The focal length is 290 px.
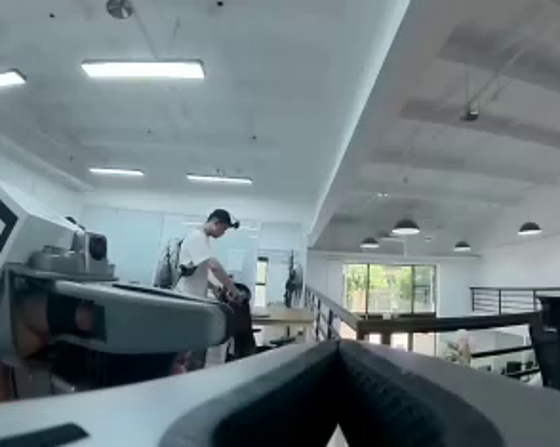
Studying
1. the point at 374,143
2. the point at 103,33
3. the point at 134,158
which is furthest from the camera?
the point at 134,158

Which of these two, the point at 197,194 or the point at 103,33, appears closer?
the point at 103,33

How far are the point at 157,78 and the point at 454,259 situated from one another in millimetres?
6895

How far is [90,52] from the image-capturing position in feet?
10.025

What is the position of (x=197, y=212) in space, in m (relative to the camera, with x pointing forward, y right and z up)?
(5.822, -1.664, 0.219)

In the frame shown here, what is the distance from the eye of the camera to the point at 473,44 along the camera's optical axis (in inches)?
87.44

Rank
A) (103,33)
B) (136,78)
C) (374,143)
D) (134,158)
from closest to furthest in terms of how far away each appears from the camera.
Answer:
(374,143), (103,33), (136,78), (134,158)

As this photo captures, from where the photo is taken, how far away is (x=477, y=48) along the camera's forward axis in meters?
2.258

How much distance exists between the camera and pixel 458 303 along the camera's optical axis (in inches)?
225.78

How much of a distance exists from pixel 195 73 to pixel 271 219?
3869 millimetres

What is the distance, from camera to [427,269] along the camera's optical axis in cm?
601.3

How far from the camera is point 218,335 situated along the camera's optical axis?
16.4 cm

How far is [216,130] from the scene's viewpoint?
4.881 metres

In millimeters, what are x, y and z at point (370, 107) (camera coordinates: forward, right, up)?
(1395, 465, 619)

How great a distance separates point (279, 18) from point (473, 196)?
5785 millimetres

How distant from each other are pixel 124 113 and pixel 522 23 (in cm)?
554.5

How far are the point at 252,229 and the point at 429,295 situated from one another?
166.87 inches

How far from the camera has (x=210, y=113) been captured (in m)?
4.363

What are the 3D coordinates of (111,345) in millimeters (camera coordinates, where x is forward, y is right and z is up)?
(155, -98, -70)

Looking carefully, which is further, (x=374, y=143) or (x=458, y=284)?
(x=458, y=284)

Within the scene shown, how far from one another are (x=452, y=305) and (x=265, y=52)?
6272mm

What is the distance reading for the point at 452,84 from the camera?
295.3 cm
